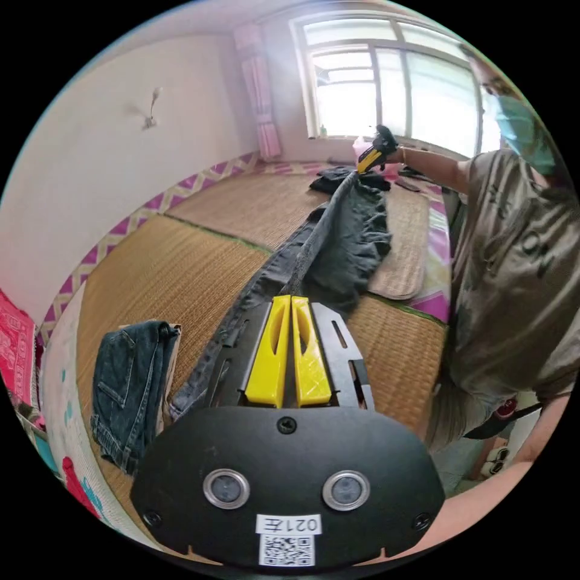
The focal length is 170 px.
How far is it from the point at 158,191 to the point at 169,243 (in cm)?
119.7

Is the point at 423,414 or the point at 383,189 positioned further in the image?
the point at 383,189

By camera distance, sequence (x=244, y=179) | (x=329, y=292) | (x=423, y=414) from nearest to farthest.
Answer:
(x=423, y=414), (x=329, y=292), (x=244, y=179)

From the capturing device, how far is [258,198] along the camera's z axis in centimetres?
110.7

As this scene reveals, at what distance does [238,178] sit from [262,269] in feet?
5.856

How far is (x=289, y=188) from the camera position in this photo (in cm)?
119.2

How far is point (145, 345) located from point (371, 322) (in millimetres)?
642

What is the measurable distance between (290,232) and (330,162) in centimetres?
187.3

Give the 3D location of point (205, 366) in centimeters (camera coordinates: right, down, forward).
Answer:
(-23.4, 19.1, 39.7)

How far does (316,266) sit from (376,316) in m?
0.249

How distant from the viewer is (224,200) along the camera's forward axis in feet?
3.984

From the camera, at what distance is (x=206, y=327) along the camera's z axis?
478 mm

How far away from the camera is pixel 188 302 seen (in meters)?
0.553

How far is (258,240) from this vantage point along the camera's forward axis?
2.415 ft

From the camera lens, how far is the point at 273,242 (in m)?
0.710

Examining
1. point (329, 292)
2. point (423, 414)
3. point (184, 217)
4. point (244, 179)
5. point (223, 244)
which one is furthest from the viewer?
point (244, 179)

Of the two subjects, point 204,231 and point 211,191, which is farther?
point 211,191

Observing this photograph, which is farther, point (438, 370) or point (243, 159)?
point (243, 159)

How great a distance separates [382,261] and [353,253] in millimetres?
116

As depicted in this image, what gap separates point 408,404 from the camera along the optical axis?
28.2cm

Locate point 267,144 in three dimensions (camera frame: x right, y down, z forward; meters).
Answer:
(-0.348, -2.101, 1.827)

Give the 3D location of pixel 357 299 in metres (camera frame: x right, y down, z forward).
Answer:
(0.187, 0.013, 0.472)

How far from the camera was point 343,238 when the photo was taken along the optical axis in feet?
2.142
